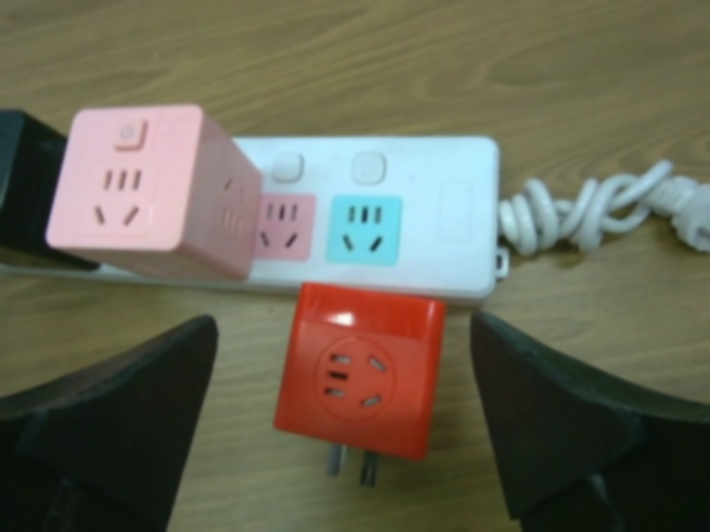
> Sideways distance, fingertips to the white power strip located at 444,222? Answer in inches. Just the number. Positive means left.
-1.8
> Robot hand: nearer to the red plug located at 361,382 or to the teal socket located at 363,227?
red plug
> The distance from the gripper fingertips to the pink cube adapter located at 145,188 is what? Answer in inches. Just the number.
3.5
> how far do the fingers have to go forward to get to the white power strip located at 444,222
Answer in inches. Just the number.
2.6
